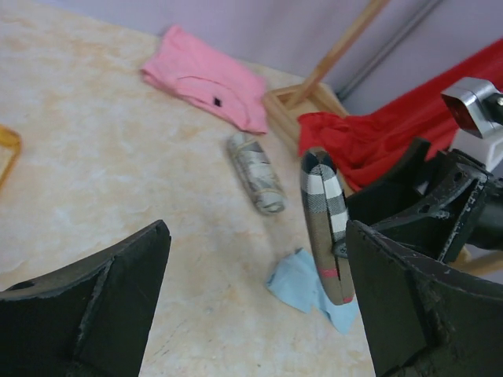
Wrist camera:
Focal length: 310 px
- Which way is the light blue cloth at <294, 283> from the fingertips, left or right, and how far?
- Right by 5.4 centimetres.
- Straight-line distance, gripper fingertips to the plaid case at <324, 200>?
- 11.8 centimetres.
- What is the depth gap between the gripper fingertips and the light blue cloth at <294, 283>, along the approach direction only?
- 10.2 centimetres.
